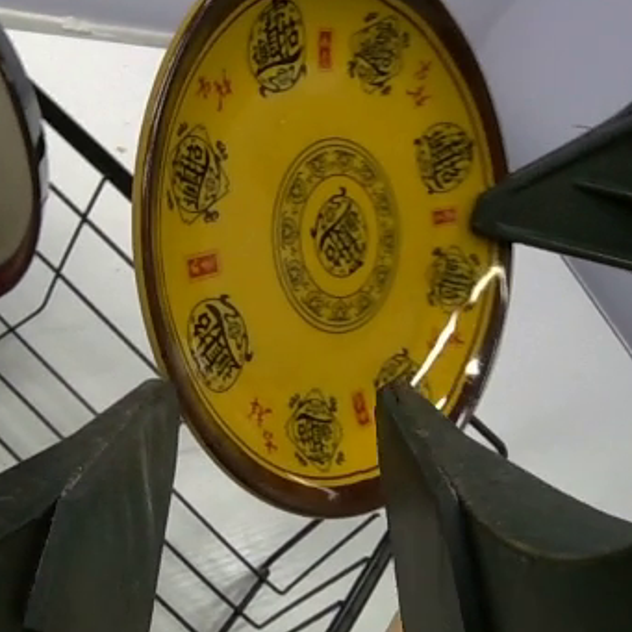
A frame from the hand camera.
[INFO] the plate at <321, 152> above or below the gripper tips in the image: above
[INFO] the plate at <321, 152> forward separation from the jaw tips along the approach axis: 7.6 centimetres
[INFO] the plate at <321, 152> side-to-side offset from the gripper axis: 1.0 centimetres to the right
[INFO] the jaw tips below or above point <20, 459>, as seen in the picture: above
